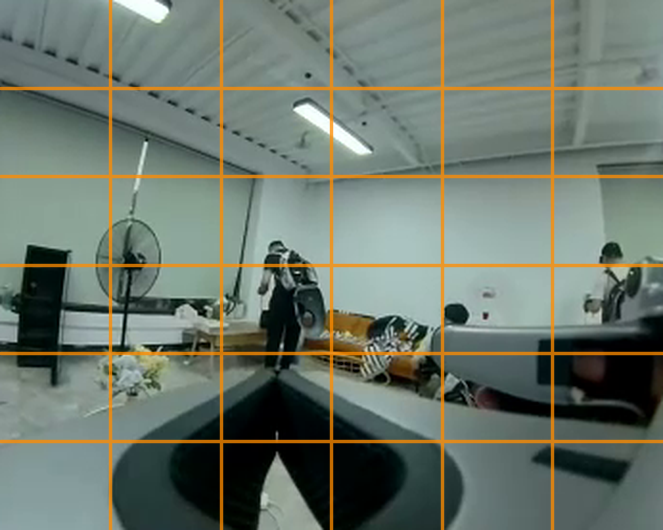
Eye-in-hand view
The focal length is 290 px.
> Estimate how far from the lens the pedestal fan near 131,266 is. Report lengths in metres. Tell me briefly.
Somewhere near 2.14 meters.
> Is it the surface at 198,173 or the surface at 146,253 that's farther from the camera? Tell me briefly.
The surface at 198,173.
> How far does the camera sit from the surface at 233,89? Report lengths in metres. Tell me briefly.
About 2.38 meters from the camera.
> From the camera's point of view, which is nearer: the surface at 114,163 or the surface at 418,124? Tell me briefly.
The surface at 114,163.
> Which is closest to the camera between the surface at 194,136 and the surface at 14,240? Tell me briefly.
Pretty sure it's the surface at 14,240.
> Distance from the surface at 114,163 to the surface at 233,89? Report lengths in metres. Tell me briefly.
About 1.53 meters, straight-line.
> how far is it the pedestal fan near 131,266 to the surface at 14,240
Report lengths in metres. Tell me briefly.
Somewhere around 1.23 meters.
